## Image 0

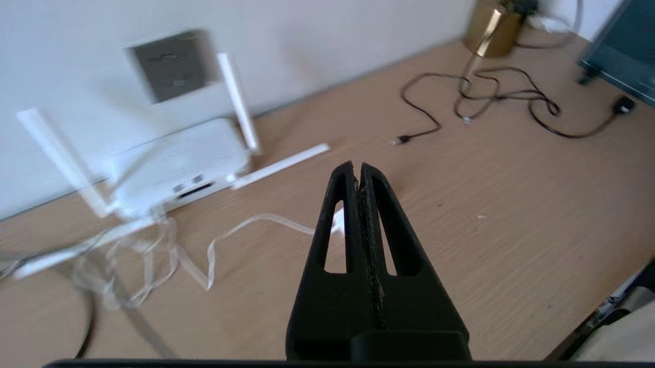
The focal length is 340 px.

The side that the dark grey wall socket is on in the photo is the left.
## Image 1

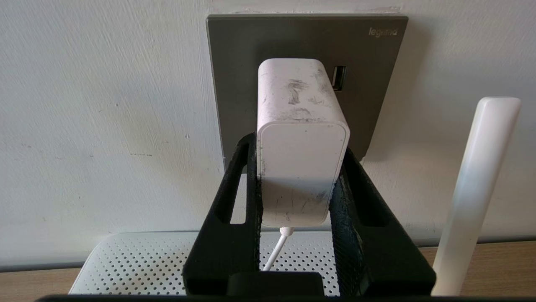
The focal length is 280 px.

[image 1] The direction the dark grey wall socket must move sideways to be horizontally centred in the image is left.
